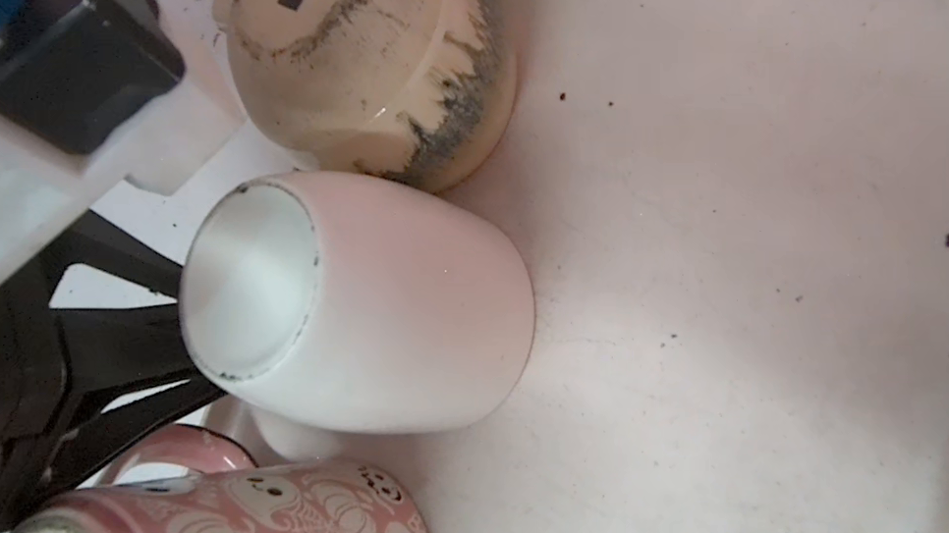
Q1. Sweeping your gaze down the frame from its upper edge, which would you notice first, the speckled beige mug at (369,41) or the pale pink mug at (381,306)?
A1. The speckled beige mug.

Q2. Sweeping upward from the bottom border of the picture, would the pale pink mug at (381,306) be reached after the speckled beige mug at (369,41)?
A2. No.

